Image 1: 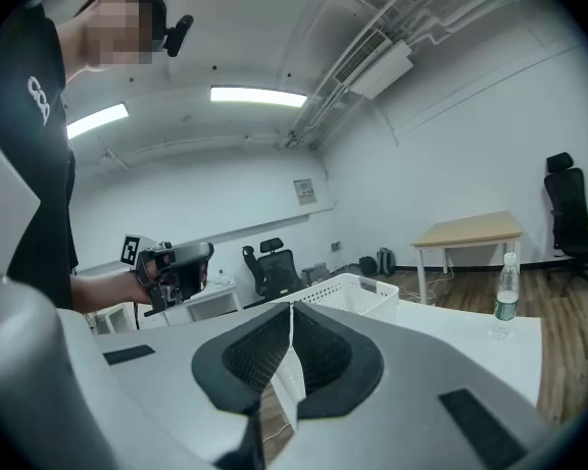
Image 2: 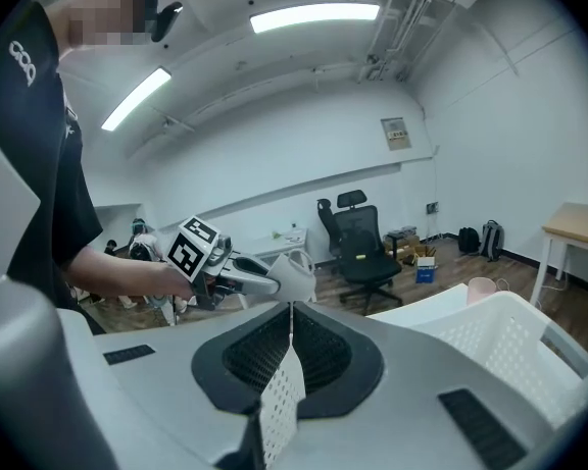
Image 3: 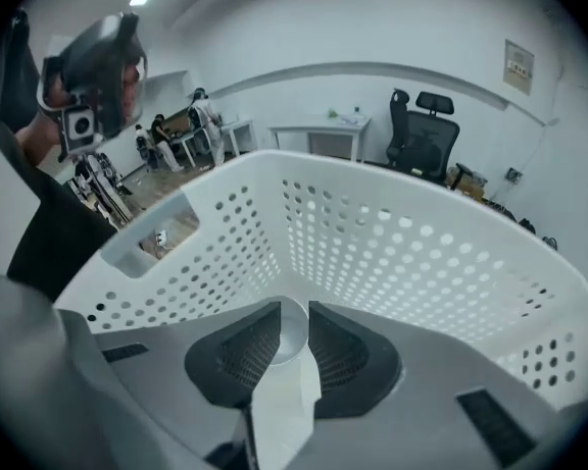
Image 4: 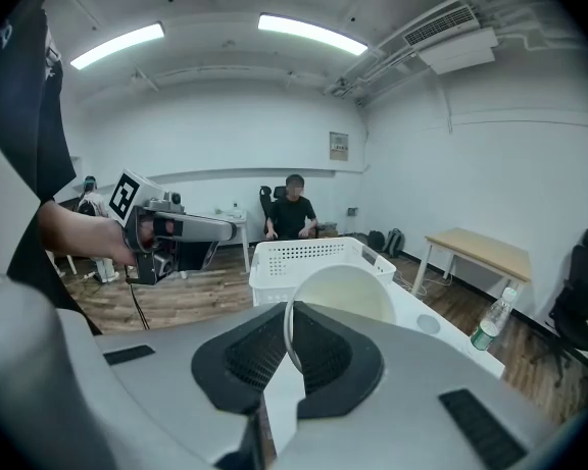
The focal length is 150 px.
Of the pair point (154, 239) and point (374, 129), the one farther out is point (374, 129).
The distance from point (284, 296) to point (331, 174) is 9.8 ft.
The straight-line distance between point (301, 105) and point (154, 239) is 10.4 ft.
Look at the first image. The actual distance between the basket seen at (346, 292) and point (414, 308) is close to 1.0 ft.
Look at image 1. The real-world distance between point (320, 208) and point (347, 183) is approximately 2.6 ft.
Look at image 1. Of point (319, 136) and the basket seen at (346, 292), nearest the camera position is the basket seen at (346, 292).
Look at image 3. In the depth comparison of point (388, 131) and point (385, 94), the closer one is point (385, 94).
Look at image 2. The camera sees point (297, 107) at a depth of 6.7 ft.
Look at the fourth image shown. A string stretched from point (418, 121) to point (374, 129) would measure 3.2 ft.
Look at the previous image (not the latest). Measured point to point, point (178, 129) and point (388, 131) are 14.7 ft apart.
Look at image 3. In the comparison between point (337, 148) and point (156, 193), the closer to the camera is point (337, 148).
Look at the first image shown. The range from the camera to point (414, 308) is 1.6 ft.
